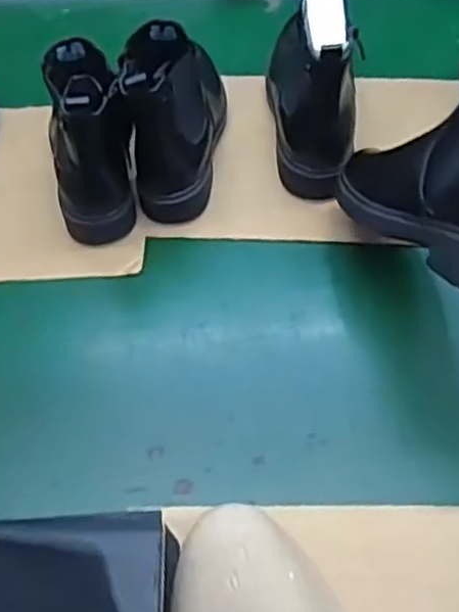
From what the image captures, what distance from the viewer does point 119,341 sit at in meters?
0.630

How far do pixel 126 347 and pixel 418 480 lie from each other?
0.275m

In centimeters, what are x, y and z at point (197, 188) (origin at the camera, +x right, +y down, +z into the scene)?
(-3.1, -11.8, 68.0)

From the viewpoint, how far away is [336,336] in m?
0.603

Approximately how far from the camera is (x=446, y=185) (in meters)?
0.490

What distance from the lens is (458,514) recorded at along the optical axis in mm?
479

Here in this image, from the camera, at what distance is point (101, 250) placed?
0.675 m

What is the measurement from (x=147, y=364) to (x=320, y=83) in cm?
29.1

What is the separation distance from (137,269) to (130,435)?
171 millimetres

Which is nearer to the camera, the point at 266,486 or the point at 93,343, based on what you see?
the point at 266,486

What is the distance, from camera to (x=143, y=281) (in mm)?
656

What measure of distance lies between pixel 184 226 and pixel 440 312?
0.842ft

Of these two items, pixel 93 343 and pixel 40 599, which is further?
pixel 93 343

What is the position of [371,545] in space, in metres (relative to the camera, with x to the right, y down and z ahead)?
(0.096, 0.160, 0.473)

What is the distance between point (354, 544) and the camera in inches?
18.60

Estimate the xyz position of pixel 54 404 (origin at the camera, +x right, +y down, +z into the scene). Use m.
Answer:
(-0.151, 0.083, 0.604)

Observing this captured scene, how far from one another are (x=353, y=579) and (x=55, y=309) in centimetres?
35.9

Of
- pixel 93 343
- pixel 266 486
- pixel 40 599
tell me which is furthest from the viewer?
pixel 93 343

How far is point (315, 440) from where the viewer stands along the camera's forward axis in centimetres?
55.6

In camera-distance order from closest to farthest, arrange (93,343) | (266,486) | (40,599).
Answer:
(40,599)
(266,486)
(93,343)

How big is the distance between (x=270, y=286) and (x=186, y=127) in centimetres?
17.1

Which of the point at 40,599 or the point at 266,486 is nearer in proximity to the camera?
the point at 40,599

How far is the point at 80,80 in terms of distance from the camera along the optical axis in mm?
639
